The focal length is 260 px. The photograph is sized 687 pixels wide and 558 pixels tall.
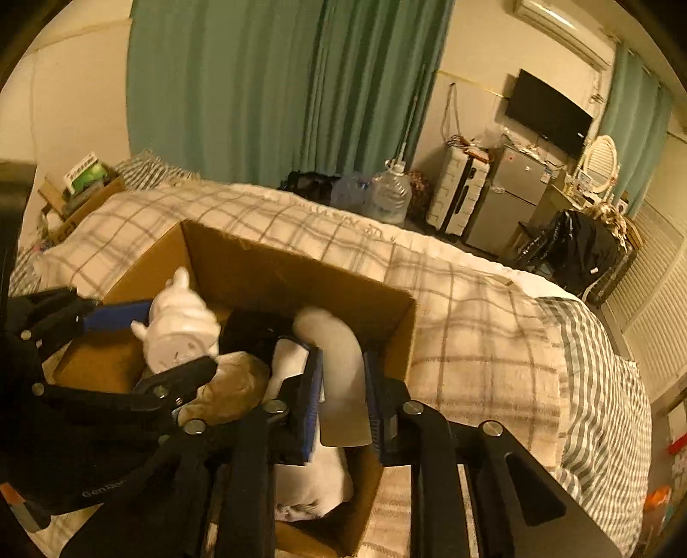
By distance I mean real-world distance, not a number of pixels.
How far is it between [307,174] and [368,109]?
0.752 m

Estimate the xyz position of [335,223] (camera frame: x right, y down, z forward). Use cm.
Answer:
(-1.3, -10.3, 41.7)

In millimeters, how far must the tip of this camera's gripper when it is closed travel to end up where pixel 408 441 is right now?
64

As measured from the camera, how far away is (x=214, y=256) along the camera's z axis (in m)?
0.218

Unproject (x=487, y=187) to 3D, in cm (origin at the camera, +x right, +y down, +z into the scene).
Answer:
(96.5, -67.0, 149.0)

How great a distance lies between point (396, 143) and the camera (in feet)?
6.116

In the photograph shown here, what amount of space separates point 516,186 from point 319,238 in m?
1.679

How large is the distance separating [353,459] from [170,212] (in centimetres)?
36.5

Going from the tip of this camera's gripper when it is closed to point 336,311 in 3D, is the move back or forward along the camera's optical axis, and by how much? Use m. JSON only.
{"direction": "forward", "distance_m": 0.092}

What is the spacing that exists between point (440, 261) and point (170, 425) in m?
0.387

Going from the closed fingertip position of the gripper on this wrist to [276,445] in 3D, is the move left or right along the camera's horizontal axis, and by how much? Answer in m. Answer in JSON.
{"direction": "left", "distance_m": 0.020}

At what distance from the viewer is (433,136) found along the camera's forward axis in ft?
5.619

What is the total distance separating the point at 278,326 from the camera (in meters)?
0.234

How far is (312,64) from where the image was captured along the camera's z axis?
148.7 cm

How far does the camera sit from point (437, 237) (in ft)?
5.766

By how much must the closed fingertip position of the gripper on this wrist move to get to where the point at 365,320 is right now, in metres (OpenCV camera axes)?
(0.017, -0.009, 0.091)

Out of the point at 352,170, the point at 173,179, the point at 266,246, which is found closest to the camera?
the point at 266,246

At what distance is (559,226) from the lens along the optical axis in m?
0.903

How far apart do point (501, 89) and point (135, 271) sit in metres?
2.250

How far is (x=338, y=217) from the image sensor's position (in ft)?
1.815

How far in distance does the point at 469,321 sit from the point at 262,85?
159.0cm

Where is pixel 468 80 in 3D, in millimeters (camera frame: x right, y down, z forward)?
(914, -1512, 1325)

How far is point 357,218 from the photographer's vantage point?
0.564 meters

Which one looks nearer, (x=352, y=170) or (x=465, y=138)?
(x=465, y=138)

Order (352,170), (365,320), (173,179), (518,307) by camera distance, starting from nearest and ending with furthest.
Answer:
(365,320) → (518,307) → (173,179) → (352,170)

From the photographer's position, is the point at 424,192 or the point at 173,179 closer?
the point at 173,179
